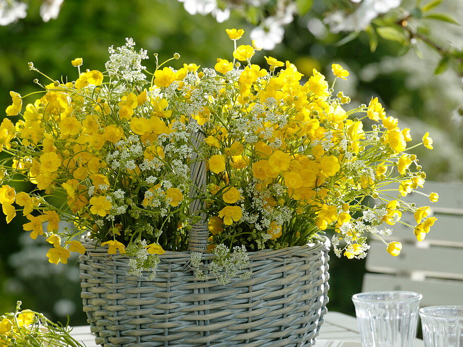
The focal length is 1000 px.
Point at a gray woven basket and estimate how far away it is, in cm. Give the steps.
Position in the image: (209, 312)
Edges: (85, 310), (325, 312)
Span in the image = √((325 − 85)² + (312 − 310)²) = 240 px
Real span ≈ 28.9 cm
Depth = focal length × real span / span in the image = 1000 × 28.9 / 240 = 120.4 cm
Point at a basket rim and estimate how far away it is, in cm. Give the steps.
Position in the image: (172, 255)
Edges: (87, 250), (330, 246)
Span in the image = √((330 − 87)² + (250 − 246)²) = 243 px
Real span ≈ 29.6 cm
Depth = focal length × real span / span in the image = 1000 × 29.6 / 243 = 121.8 cm
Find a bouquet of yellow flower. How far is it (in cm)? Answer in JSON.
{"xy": [243, 154], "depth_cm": 119.8}
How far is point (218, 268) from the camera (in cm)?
115.9
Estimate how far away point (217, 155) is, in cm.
115.3
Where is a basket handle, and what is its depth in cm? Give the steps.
Position in the image: (198, 186)
Edges: (195, 121), (199, 251)
Span in the image = √((199 − 195)² + (251 − 121)²) = 130 px
Real span ≈ 15.3 cm
Depth = focal length × real span / span in the image = 1000 × 15.3 / 130 = 117.7 cm
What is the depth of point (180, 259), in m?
1.174
